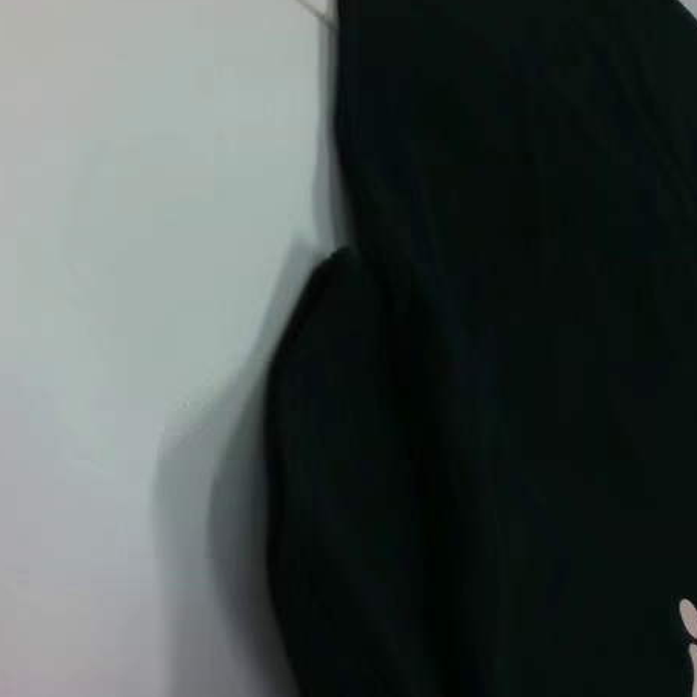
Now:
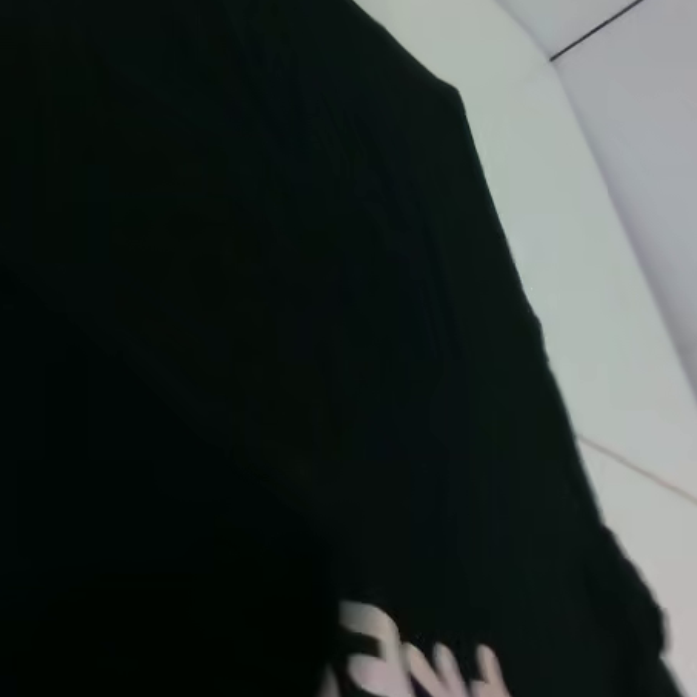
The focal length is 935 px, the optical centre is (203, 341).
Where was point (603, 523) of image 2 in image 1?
out of view
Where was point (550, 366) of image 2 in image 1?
out of view
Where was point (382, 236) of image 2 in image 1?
out of view
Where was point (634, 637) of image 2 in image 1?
out of view
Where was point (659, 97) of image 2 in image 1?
out of view
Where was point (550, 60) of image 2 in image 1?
out of view
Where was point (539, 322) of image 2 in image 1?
out of view
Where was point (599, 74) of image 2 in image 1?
out of view
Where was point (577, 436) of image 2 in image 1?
out of view
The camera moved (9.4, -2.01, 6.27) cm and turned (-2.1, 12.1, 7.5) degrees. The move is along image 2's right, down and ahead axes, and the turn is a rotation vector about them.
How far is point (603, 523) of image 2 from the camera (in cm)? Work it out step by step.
Same point in image 1: out of view, so can't triangulate
Depth: about 54.5 cm
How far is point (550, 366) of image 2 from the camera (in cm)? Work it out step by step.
Same point in image 1: out of view, so can't triangulate
Depth: about 60.8 cm
